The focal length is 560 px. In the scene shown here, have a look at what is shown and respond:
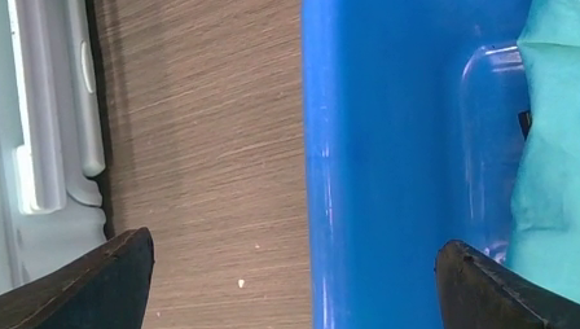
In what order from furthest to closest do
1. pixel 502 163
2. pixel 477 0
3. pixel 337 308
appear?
1. pixel 502 163
2. pixel 477 0
3. pixel 337 308

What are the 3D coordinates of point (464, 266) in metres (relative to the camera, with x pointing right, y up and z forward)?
(0.038, -0.022, 0.122)

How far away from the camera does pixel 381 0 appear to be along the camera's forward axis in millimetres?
242

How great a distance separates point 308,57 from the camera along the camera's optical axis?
0.228 m

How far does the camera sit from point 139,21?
44.6cm

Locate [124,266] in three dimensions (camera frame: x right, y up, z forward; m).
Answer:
(-0.038, -0.024, 0.130)

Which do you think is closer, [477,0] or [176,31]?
[477,0]

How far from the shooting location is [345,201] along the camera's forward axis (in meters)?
0.222

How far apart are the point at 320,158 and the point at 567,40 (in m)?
0.113

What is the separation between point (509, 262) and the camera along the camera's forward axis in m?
0.245

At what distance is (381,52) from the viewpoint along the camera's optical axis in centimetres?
25.1

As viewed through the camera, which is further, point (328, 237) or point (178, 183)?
point (178, 183)

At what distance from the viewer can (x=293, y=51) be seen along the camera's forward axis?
377 millimetres

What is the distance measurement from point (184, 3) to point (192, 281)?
0.678 ft

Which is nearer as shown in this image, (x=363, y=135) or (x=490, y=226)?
(x=363, y=135)

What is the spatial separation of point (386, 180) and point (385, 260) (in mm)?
36

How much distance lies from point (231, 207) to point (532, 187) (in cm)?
21.7

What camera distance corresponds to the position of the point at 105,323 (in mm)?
117

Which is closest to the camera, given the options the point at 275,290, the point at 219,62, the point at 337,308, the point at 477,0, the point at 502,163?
the point at 337,308

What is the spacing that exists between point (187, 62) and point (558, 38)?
0.880ft

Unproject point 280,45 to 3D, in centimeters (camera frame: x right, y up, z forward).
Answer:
(-0.6, 8.0, 38.2)

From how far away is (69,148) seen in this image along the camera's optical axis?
403 millimetres

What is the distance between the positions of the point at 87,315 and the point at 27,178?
28.7 cm
